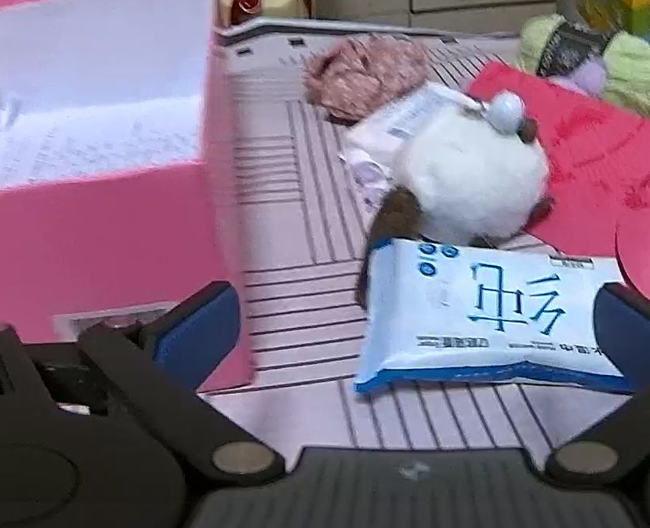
Question: Tell me: the striped tabletop at (x=295, y=170) or point (x=323, y=368), which is nearer the camera?
Answer: Point (x=323, y=368).

Question: So which is further, the crumpled floral cloth at (x=362, y=68) or the blue tissue pack at (x=495, y=323)?
Answer: The crumpled floral cloth.

Question: distance from the crumpled floral cloth at (x=362, y=68) to point (x=323, y=368)?
Answer: 0.255 m.

